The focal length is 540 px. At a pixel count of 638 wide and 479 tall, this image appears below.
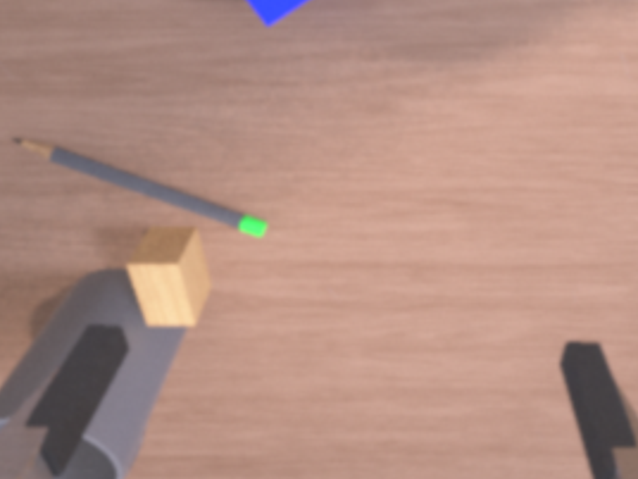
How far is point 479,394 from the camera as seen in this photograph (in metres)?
0.424

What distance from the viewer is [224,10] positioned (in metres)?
0.258

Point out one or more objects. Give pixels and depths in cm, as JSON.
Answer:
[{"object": "pencil", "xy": [146, 187], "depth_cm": 32.3}, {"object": "mug", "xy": [120, 403], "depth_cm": 32.4}]

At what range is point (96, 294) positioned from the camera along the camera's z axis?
36.1cm

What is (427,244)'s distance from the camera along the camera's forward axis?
335mm
